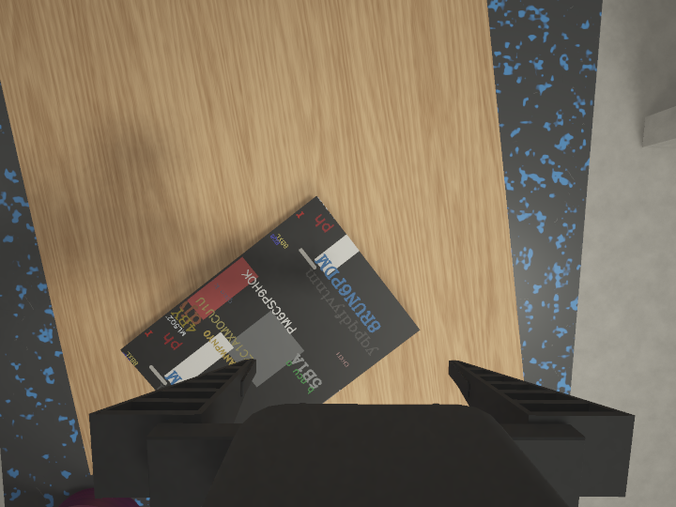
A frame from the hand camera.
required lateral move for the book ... left
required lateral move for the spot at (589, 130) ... right
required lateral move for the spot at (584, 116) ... right
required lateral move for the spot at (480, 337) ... right
